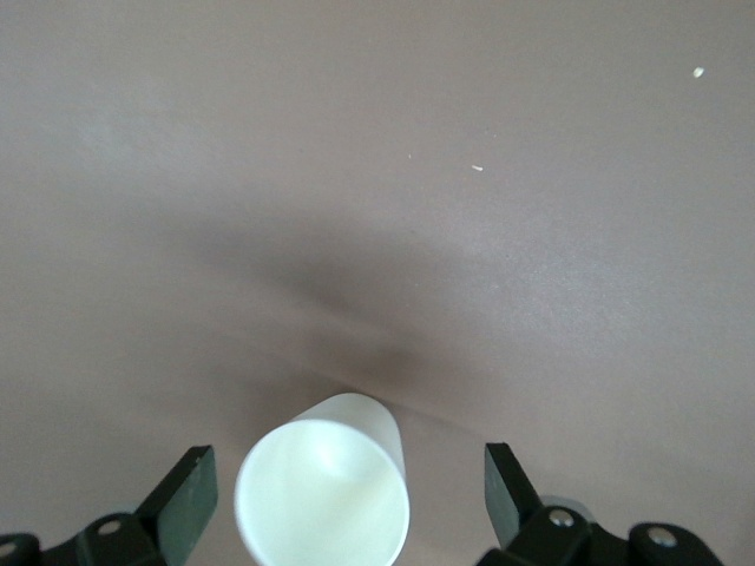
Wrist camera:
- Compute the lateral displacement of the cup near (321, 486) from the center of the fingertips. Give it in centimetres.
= 2.2 left
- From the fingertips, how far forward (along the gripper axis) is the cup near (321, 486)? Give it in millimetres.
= 92
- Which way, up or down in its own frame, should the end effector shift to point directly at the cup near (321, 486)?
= down
